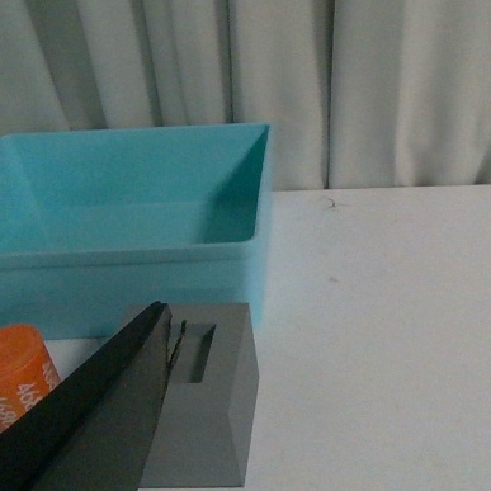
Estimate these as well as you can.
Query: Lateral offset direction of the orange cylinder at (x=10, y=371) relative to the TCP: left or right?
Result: Left
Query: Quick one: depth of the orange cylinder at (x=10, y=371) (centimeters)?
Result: 31.9 cm
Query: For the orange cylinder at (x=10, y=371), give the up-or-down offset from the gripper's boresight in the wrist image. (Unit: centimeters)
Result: 18.9 cm down
